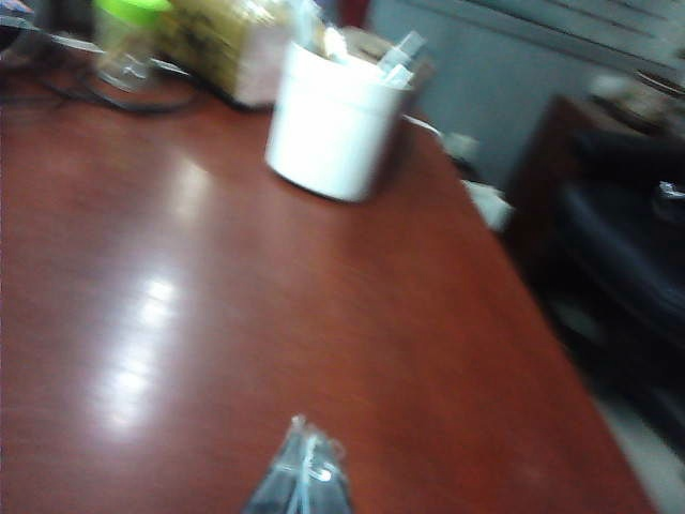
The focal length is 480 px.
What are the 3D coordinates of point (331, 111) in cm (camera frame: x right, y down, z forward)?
(-1.5, -10.7, 35.6)

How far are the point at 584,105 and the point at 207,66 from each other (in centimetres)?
156.4

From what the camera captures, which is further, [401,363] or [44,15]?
[44,15]

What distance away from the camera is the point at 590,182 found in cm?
132.5

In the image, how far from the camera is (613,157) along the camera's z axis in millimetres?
1267

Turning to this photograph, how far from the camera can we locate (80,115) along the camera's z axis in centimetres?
39.8

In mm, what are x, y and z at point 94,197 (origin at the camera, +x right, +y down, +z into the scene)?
(-168, -40, 319)

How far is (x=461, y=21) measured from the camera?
1.598 meters

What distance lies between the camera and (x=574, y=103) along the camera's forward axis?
5.447 ft

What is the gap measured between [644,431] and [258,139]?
1.303m

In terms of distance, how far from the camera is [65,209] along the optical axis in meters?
0.302

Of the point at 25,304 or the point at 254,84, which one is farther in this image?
the point at 254,84

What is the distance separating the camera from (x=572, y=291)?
5.547 feet

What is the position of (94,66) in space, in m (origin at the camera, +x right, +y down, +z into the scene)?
(-0.236, -0.176, 0.450)

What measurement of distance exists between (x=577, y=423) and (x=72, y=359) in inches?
10.41

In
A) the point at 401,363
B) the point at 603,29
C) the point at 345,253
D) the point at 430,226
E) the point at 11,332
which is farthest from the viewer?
the point at 603,29

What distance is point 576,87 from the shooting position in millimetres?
1771

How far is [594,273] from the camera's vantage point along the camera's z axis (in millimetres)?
1168

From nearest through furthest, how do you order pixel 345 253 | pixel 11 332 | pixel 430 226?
pixel 11 332 < pixel 345 253 < pixel 430 226

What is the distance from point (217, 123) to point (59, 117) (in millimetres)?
128

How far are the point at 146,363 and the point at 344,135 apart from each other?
8.46 inches

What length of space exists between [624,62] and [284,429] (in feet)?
6.468

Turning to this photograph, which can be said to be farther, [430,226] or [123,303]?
[430,226]
